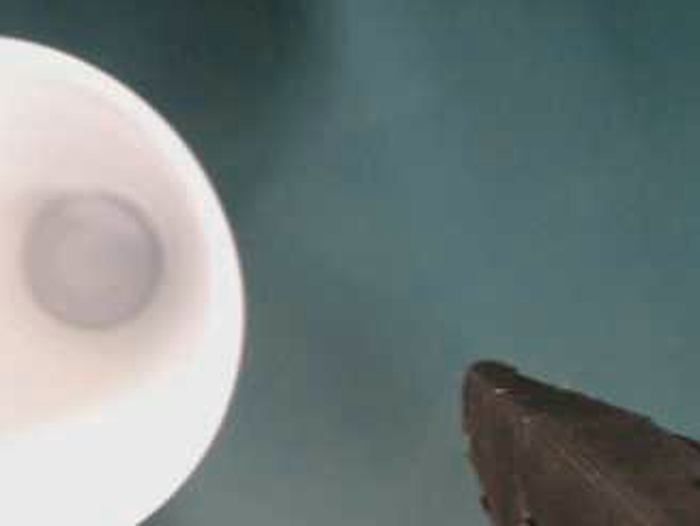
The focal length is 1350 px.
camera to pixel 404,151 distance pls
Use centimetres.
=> 27.1 centimetres.
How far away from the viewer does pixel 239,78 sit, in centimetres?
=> 27.1 centimetres.
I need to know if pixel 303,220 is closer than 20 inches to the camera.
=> Yep.
